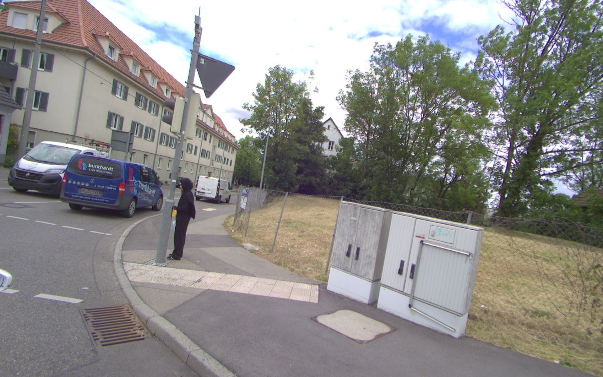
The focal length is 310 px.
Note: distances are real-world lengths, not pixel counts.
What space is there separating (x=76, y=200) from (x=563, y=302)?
1222cm

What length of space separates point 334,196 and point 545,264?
25335 mm

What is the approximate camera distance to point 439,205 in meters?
28.9

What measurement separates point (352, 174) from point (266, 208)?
12.4 metres

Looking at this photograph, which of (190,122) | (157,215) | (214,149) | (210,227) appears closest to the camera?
(190,122)

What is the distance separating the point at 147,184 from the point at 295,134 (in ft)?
66.4

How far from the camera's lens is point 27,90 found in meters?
23.5

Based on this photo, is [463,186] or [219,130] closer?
[463,186]

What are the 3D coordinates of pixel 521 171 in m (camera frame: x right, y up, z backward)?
(12.07, 1.33, -17.08)

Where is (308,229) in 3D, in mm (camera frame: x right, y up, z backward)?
(210, -1112, -11024)

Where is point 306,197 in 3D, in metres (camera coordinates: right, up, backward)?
(0.35, -0.08, -28.98)

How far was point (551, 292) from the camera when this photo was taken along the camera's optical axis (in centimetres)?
606

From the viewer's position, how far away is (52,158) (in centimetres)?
1311

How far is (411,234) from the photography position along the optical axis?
14.0 ft

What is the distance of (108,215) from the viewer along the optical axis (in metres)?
10.6

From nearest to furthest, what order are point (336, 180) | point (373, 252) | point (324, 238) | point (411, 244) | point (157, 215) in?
point (411, 244) < point (373, 252) < point (324, 238) < point (157, 215) < point (336, 180)

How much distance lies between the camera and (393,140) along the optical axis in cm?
2641

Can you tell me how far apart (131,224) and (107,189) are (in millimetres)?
1265

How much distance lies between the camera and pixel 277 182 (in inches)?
1092

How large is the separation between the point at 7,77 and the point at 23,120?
308cm

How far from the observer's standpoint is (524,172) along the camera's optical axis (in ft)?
55.1

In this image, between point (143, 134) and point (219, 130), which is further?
point (219, 130)

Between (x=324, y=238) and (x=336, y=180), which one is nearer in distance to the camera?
(x=324, y=238)
